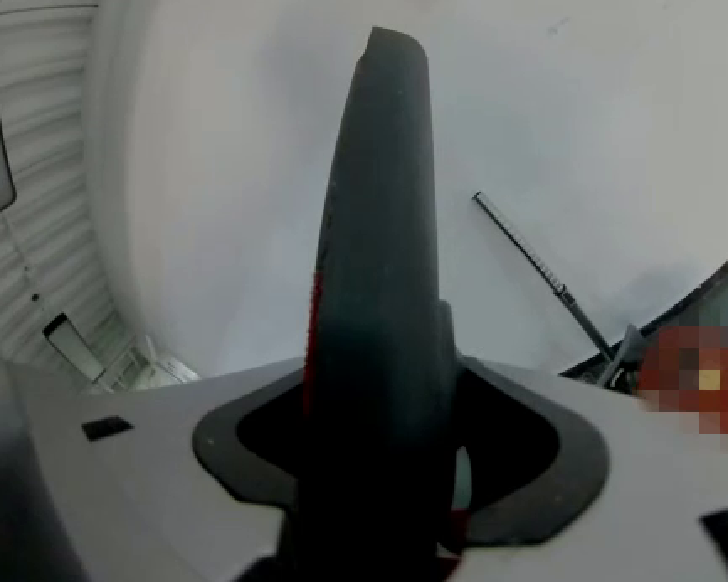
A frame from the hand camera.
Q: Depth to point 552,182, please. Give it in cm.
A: Along the camera's viewing axis, point 552,182 is 44.6 cm out.
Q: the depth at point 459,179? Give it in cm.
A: From the lens, point 459,179 is about 51.8 cm away.
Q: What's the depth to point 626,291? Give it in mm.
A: The camera sees point 626,291 at a depth of 564 mm.
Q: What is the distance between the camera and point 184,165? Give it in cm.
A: Measured from the camera, point 184,165 is 73.6 cm away.
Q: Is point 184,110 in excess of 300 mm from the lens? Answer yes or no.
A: yes
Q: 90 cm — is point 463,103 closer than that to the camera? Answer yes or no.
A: yes
